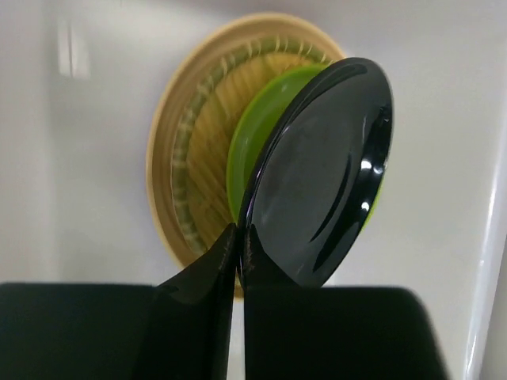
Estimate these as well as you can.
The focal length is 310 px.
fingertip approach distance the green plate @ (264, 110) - 3in
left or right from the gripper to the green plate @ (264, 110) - right
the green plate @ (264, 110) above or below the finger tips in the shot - above
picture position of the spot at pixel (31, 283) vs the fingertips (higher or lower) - lower
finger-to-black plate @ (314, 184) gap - 2in
